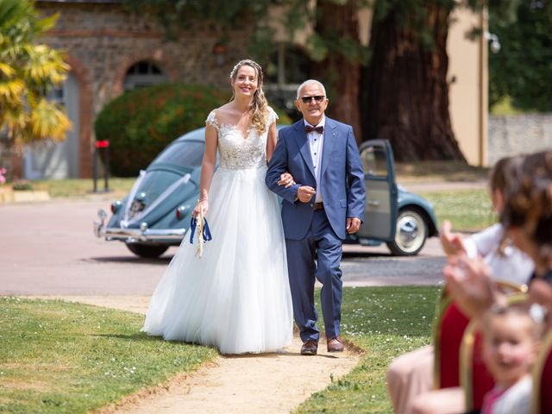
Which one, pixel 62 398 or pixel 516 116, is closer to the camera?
pixel 62 398

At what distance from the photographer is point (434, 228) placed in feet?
86.0

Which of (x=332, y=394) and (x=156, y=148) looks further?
(x=156, y=148)

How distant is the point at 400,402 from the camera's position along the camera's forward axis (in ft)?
25.0

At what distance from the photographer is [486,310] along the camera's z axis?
243 inches

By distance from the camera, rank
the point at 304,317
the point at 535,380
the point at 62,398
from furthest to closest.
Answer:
1. the point at 304,317
2. the point at 62,398
3. the point at 535,380

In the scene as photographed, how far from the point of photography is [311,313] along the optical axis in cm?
1401

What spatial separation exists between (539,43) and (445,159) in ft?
86.6

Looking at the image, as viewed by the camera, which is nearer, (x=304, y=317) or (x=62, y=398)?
(x=62, y=398)

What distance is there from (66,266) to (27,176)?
102 ft

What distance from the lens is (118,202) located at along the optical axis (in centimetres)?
2458

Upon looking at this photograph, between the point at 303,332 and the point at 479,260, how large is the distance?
283 inches

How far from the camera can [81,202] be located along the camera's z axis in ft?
132

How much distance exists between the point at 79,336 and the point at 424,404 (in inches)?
303

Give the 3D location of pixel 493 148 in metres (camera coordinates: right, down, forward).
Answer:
(8.11, -2.17, 72.63)

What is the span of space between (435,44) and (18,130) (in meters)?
15.7

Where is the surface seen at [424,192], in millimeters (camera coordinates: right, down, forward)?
(3275, -313, 42946)

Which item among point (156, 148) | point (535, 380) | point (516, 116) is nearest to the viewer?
point (535, 380)

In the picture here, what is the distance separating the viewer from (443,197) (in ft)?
135

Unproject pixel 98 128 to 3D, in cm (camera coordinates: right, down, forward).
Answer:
(-447, -199, 4925)

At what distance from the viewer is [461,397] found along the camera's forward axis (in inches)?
264

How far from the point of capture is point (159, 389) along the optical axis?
11725mm

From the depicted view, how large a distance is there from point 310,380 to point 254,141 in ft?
8.17
